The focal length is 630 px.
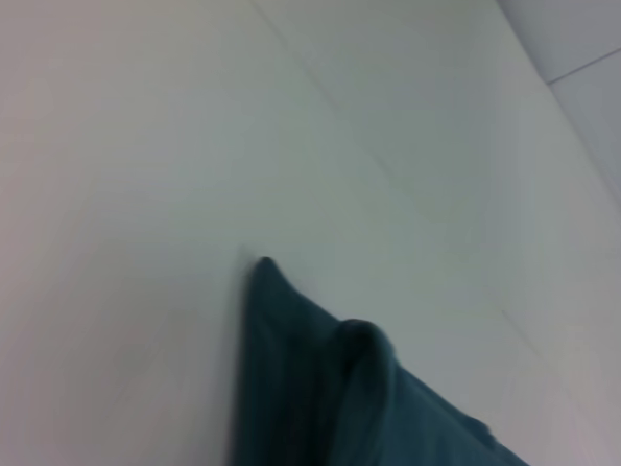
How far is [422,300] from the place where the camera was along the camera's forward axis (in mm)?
352

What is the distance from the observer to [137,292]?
191 mm

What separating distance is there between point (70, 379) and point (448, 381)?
0.746 feet

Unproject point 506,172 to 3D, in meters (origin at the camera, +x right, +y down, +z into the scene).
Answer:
(0.182, -0.056, 0.599)

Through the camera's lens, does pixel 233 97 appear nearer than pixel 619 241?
Yes

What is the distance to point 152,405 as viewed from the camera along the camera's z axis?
181 millimetres

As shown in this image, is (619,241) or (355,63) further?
(619,241)

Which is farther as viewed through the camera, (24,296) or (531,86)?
(531,86)

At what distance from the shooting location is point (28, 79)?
18.6 cm

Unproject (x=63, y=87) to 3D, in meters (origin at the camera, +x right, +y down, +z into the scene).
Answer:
(-0.076, -0.045, 0.196)

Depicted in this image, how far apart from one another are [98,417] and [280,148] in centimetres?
15.5

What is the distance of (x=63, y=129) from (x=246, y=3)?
15.2 centimetres

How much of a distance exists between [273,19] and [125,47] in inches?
4.77

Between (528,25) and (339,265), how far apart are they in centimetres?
73.1

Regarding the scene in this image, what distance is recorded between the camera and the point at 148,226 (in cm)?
20.4

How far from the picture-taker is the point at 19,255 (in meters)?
0.164

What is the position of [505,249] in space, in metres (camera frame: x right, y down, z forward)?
(0.155, 0.013, 0.513)

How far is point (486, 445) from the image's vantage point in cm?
34.3

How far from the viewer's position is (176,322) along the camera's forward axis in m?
0.200

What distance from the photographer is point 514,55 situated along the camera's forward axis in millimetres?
845

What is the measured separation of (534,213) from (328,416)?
1.480 feet

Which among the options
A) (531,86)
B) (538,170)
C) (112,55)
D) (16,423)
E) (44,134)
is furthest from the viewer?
(531,86)

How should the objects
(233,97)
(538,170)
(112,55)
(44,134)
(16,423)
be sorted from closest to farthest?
1. (16,423)
2. (44,134)
3. (112,55)
4. (233,97)
5. (538,170)
